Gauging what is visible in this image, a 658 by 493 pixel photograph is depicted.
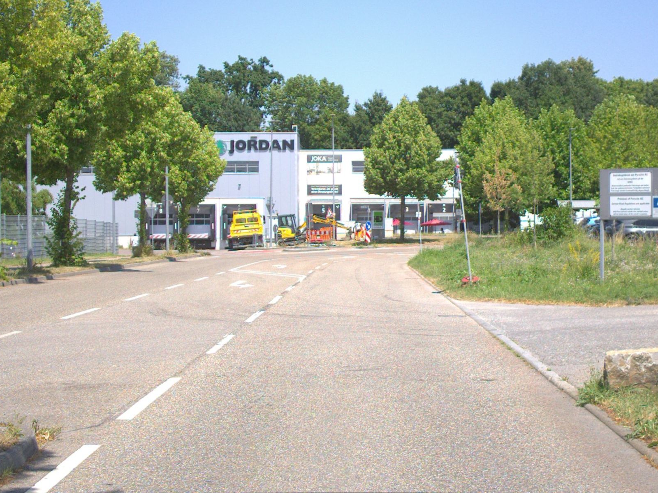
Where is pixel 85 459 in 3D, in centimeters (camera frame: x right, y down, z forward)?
(-156, 136, 907)

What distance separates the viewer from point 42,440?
29.8ft

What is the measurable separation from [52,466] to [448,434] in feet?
9.88

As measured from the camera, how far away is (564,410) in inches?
469

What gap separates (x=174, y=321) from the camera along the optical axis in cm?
2274

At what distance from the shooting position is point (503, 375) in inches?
588

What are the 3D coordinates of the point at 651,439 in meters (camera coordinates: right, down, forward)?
(2.26, 1.35, 9.85)

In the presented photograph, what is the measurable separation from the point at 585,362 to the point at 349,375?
314 centimetres

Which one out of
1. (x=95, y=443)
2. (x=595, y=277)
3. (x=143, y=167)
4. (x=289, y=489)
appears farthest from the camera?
(x=143, y=167)

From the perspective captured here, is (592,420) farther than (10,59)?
No

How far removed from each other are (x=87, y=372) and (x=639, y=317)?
37.7ft

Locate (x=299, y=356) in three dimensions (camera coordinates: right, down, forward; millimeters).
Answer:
(-348, 1301, 16720)

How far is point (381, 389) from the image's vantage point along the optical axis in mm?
13253

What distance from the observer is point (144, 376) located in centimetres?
1413

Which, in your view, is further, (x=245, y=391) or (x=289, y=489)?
(x=245, y=391)

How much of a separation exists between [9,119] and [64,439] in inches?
960

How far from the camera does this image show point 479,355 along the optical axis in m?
17.3

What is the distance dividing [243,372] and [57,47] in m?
20.3

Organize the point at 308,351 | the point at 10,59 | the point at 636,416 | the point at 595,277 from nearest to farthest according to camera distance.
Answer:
1. the point at 636,416
2. the point at 308,351
3. the point at 595,277
4. the point at 10,59

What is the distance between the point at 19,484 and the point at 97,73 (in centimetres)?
3598

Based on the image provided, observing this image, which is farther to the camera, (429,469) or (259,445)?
(259,445)

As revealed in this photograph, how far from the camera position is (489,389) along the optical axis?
44.5 feet

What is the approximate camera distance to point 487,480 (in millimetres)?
8457
